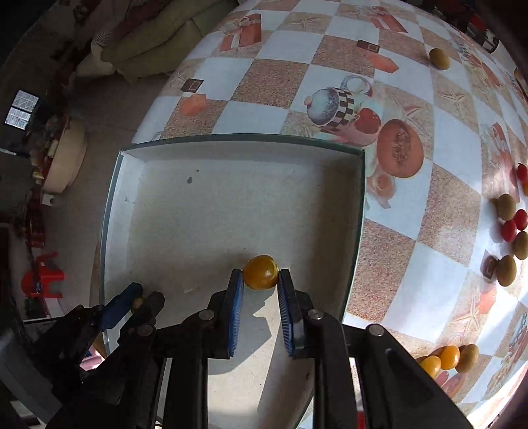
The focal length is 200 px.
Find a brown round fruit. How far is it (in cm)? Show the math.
Position in the image: (261, 271)
Opposite edges: (259, 256), (261, 289)
Apparent span = sqrt((261 - 259)^2 + (289 - 256)^2) = 33 px
Physical span: about 2.1 cm
Distance from the camera = focal length * physical span / apparent span = 200 * 2.1 / 33 = 12.7 cm
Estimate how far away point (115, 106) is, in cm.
119.6
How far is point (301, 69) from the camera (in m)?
0.150
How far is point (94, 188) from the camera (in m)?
1.133
